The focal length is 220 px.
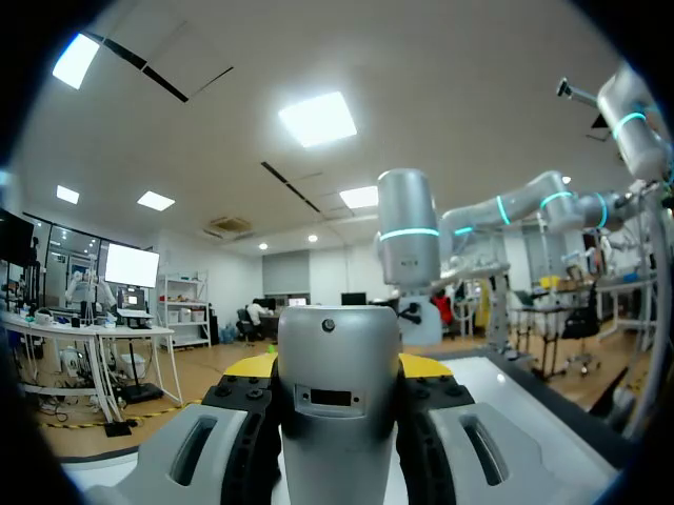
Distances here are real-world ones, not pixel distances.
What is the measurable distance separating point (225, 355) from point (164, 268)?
7.284ft

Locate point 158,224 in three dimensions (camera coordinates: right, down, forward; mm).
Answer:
(-3858, -743, 3471)

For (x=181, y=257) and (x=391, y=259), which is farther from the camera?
(x=181, y=257)

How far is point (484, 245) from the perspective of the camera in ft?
13.839

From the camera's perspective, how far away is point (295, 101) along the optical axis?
5.213ft

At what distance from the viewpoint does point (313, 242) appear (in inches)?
207.90

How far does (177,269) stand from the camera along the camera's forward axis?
3.866m

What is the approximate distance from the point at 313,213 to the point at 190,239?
9.885 ft

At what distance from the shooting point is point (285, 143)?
2140 mm

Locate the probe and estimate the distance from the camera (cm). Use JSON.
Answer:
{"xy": [339, 443], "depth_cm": 6.2}

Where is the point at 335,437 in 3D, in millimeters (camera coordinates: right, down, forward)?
(-3, 65, 63)

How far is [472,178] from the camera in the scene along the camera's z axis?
2.819 m

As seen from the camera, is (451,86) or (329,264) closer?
(451,86)

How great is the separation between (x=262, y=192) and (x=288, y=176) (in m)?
0.564

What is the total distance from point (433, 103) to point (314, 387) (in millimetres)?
2331

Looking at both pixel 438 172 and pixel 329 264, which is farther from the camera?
pixel 329 264

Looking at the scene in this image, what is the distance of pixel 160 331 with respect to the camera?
4.432 feet

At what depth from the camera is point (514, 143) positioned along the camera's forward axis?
1.888 meters
